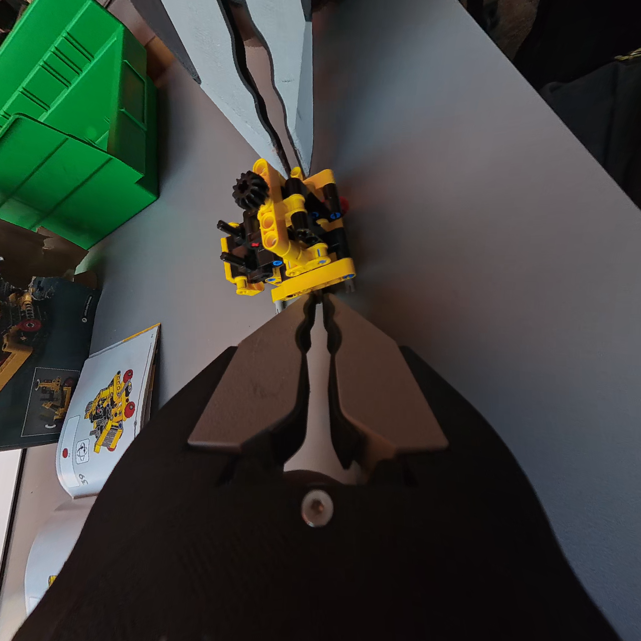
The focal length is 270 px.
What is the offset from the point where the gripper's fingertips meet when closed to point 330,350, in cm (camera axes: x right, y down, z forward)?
(0.4, 2.7, -4.0)

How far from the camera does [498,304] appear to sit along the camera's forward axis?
0.404ft

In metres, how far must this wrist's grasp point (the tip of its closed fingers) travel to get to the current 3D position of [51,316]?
0.250

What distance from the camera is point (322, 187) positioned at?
132 millimetres

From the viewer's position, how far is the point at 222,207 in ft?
0.741

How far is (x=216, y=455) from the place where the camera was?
6.2 cm

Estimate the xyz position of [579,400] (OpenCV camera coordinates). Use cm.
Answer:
(10.0, 3.1, 10.4)

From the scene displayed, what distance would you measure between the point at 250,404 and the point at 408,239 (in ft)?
0.400

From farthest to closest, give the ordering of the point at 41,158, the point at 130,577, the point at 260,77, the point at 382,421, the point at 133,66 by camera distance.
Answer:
the point at 133,66, the point at 260,77, the point at 41,158, the point at 382,421, the point at 130,577

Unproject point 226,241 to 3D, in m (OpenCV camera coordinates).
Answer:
(-0.051, -0.042, 0.145)

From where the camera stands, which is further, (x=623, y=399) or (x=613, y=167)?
(x=613, y=167)

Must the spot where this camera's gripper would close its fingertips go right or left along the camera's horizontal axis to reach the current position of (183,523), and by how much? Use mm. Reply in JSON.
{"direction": "left", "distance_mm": 24}

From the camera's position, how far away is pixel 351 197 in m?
0.172

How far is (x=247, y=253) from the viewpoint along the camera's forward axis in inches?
5.39

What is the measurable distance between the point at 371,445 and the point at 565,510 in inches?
3.60

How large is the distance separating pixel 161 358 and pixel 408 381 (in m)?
0.203

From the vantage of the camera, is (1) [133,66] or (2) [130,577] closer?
(2) [130,577]

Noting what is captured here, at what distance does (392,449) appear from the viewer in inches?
2.50

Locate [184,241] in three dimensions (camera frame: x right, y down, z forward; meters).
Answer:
(-0.120, -0.070, 0.237)

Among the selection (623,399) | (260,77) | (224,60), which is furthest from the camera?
(260,77)

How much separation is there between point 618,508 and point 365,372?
10.1 cm

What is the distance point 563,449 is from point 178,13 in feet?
0.821

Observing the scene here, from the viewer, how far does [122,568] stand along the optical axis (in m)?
0.043

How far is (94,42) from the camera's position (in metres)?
0.293

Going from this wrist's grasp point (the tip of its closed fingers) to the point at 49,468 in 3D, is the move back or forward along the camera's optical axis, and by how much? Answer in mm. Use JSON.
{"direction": "forward", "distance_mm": 89}

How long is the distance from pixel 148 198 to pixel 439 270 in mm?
283

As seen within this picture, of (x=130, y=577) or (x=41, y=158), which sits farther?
(x=41, y=158)
